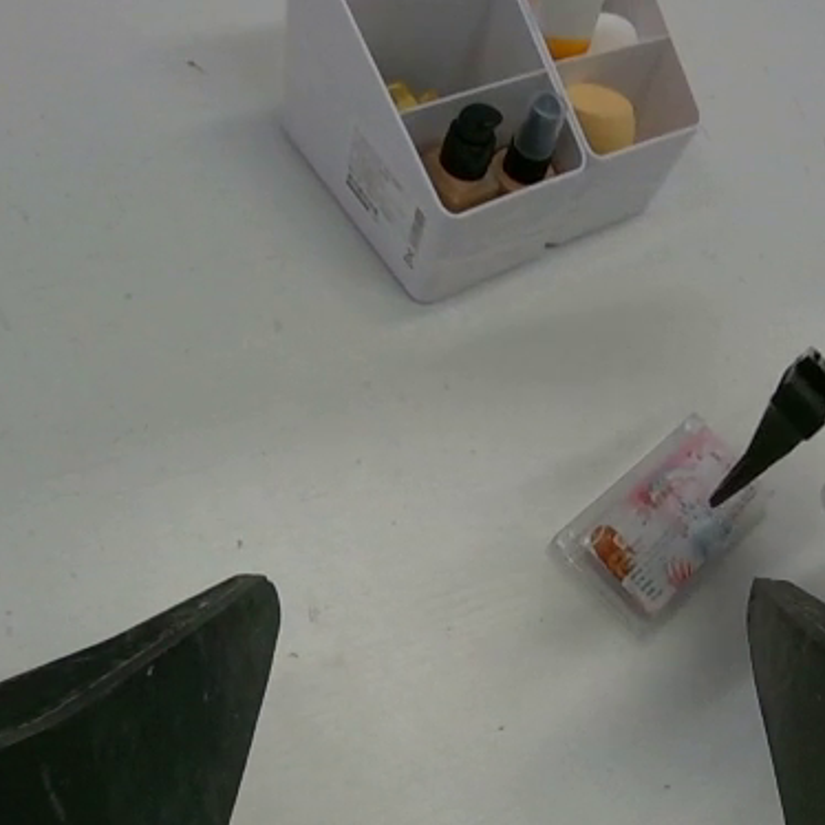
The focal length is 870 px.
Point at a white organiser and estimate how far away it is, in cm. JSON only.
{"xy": [455, 31], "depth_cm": 44.4}
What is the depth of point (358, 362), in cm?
43.5
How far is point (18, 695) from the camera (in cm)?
9.1
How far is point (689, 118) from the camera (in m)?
0.498
